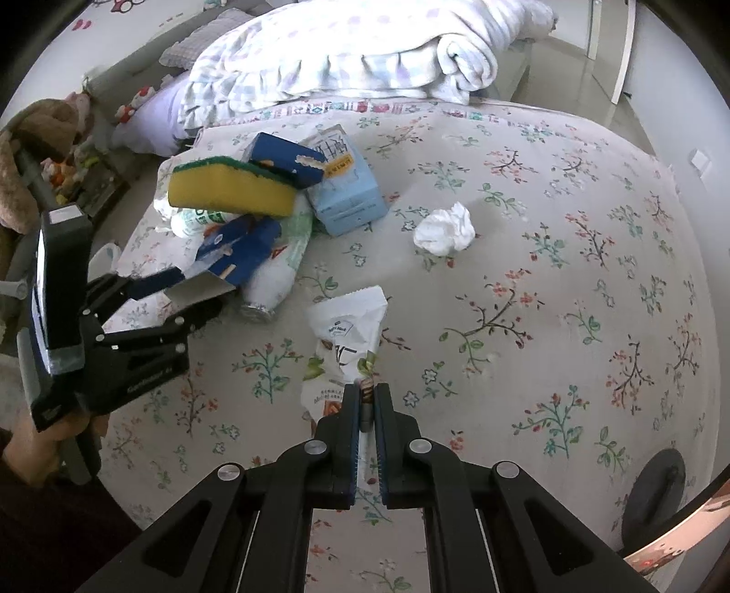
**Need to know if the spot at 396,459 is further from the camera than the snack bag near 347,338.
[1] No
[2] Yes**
1

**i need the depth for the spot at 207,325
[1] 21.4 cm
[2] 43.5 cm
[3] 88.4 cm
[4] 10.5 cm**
1

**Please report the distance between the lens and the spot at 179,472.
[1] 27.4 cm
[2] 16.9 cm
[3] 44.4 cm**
2

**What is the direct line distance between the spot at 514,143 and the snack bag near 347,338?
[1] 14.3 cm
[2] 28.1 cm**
2

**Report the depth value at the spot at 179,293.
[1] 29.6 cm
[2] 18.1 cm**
2

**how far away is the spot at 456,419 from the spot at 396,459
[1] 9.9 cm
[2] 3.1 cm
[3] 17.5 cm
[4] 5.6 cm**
1

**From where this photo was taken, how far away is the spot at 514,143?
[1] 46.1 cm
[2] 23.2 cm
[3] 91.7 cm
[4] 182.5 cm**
2

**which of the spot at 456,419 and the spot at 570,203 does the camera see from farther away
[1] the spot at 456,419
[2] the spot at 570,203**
2

